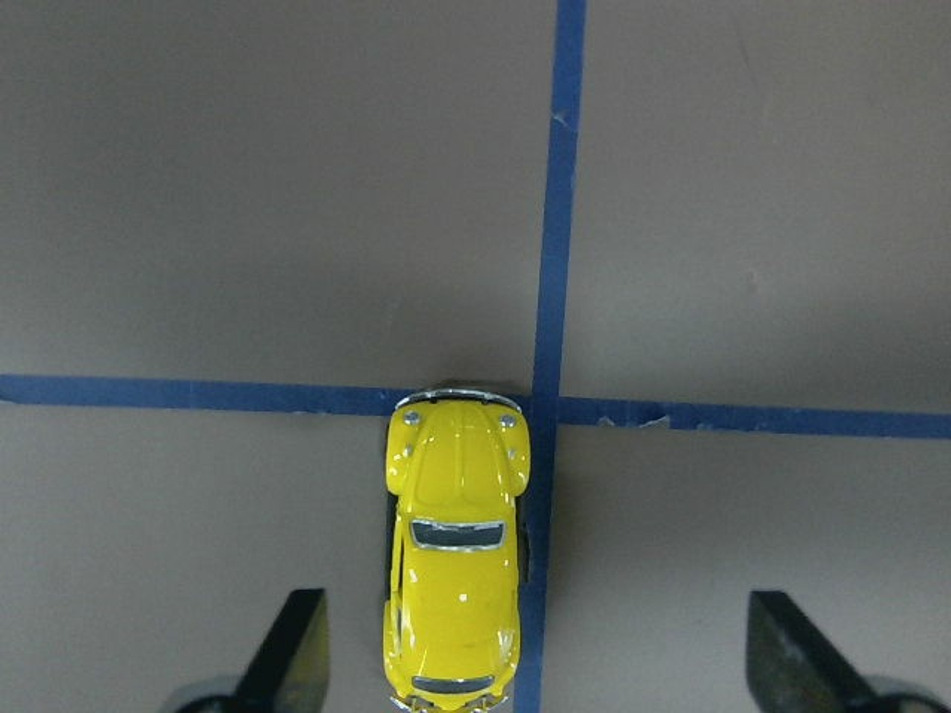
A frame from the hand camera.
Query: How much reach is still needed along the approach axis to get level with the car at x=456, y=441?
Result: 62 mm or so.
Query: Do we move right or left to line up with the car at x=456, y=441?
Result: Left, I think.
